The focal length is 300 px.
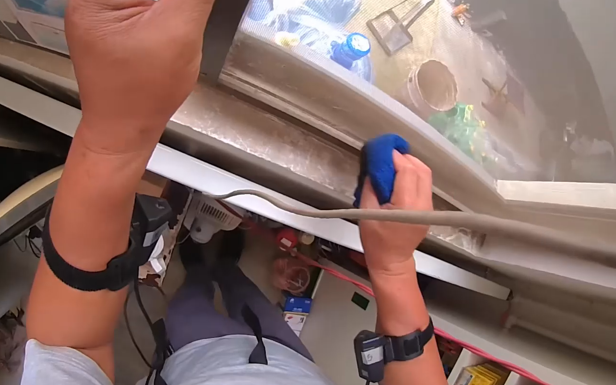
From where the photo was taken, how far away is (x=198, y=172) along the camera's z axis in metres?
0.446

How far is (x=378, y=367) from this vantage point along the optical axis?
32.0cm

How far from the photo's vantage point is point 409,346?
0.318 metres

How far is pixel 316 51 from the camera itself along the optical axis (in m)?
0.627

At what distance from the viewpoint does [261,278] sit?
136.9cm

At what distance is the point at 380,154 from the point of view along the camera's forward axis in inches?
12.91

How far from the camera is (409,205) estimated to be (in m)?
0.300

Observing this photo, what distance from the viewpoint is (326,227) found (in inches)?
20.30

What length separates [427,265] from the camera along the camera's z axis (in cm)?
67.3
